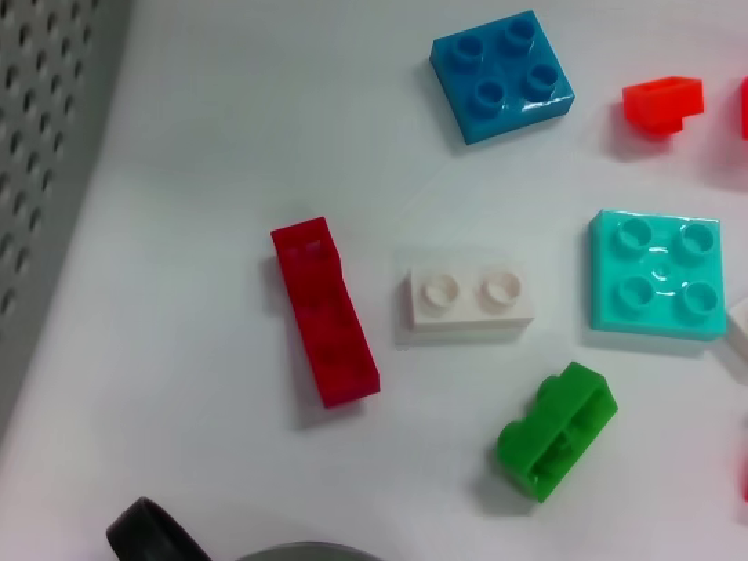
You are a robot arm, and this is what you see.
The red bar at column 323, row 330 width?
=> Around 0.015 meters across.
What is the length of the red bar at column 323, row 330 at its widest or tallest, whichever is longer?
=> around 0.049 meters
